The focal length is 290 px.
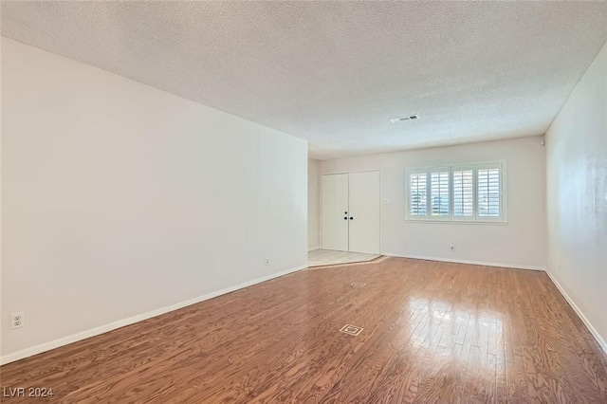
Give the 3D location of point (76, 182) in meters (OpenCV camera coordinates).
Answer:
(-2.09, -0.18, 2.70)

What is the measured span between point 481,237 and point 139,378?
620cm

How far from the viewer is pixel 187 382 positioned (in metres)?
2.05

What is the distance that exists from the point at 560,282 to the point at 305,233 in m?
4.07

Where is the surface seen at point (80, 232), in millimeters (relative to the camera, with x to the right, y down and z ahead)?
(-2066, 285, 2705)

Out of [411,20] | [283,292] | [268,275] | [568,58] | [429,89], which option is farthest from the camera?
[268,275]

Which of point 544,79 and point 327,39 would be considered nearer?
point 327,39

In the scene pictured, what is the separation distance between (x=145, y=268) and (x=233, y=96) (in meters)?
2.22

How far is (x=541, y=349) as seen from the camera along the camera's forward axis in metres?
2.50

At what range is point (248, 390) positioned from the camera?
77.2 inches

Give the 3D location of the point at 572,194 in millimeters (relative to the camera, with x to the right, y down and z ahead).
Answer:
(3202, -85, 3482)

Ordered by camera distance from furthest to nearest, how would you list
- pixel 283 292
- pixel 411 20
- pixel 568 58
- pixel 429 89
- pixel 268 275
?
1. pixel 268 275
2. pixel 283 292
3. pixel 429 89
4. pixel 568 58
5. pixel 411 20

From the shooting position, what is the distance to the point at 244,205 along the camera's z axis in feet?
14.7

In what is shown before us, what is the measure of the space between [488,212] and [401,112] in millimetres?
3298

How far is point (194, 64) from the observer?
2.74 metres

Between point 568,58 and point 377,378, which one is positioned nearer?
point 377,378

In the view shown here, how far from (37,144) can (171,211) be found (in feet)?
4.40

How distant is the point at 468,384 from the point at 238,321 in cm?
215

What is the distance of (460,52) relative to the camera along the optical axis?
2508 mm

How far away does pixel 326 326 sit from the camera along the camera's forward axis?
298 cm

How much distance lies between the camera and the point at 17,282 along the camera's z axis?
2354 millimetres

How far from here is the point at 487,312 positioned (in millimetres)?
3373
